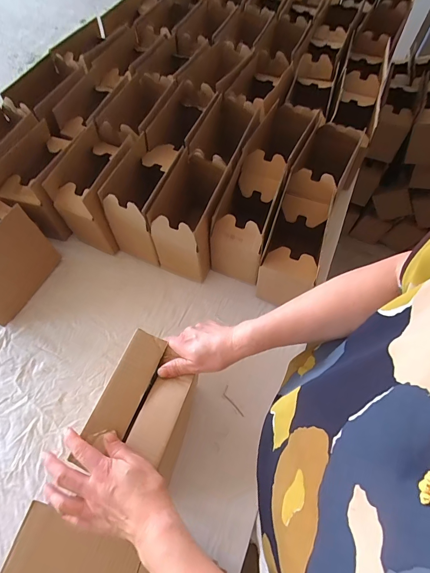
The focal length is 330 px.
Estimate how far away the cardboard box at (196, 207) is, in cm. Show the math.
Endpoints: (199, 156), (170, 272)
Real span ≈ 25.8 cm
Span in the image = √((199 − 170)² + (272 − 156)²) = 120 px
Distance from the camera = focal length × real span ÷ span in the image = 330 × 25.8 ÷ 120 = 71.0 cm
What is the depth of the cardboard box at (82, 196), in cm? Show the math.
Endpoints: (93, 122), (77, 237)
Real span ≈ 25.9 cm
Span in the image = √((93 − 77)² + (237 − 122)²) = 116 px
Distance from the camera = focal length × real span ÷ span in the image = 330 × 25.9 ÷ 116 = 73.7 cm
